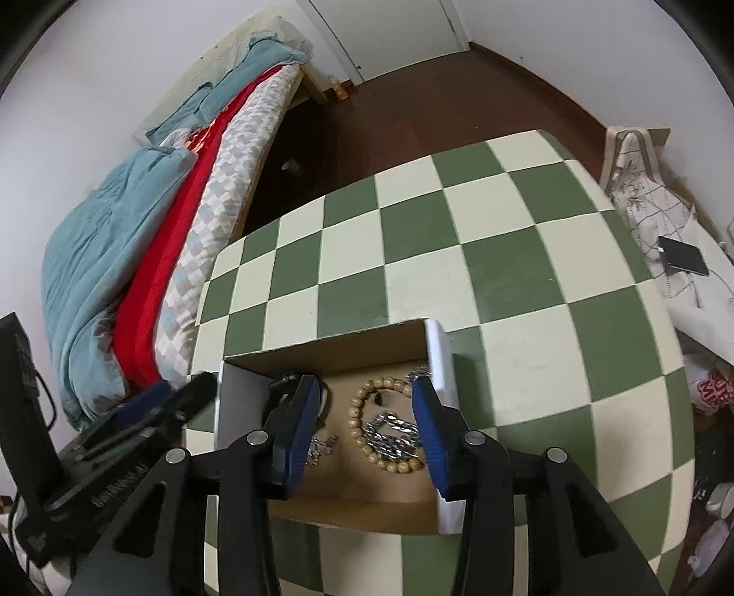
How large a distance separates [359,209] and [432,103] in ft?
4.20

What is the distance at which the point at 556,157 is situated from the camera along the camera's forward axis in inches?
9.15

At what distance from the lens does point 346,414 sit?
22.9 cm

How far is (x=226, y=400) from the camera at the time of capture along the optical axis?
0.694 feet

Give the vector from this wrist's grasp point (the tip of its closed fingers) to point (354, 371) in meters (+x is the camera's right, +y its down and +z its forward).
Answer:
(-0.010, 0.015, 0.111)

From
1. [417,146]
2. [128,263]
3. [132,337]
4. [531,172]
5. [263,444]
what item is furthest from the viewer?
[417,146]

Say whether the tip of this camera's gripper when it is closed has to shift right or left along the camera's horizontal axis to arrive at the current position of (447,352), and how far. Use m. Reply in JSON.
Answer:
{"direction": "right", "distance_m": 0.053}

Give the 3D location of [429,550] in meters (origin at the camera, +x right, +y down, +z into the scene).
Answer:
(0.048, 0.181, 0.153)

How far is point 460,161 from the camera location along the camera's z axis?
0.29m

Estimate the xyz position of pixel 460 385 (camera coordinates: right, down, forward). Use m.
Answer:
(0.072, 0.056, 0.200)

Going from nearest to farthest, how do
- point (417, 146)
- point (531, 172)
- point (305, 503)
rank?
point (305, 503)
point (531, 172)
point (417, 146)

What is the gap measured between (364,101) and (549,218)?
175.1cm

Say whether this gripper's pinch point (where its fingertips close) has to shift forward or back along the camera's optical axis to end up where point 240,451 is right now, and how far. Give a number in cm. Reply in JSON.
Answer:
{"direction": "back", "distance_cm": 6.3}

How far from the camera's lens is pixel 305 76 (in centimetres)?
144.8

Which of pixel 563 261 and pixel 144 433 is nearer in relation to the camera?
pixel 144 433

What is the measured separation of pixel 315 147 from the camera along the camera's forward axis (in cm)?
138.7

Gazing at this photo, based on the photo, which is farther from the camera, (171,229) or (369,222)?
(171,229)

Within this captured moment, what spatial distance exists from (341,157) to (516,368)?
4.335ft

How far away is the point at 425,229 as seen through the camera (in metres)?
0.27

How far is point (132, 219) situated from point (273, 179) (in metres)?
1.03

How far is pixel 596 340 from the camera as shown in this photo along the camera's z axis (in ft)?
0.53

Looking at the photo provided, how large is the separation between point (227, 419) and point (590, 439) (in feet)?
0.93

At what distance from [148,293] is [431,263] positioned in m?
0.53

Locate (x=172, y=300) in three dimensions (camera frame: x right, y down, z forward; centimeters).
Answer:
(-35.4, -1.9, 43.2)

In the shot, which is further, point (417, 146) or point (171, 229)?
point (417, 146)

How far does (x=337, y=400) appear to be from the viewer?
23.8cm

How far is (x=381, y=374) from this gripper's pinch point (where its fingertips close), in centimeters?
10.1
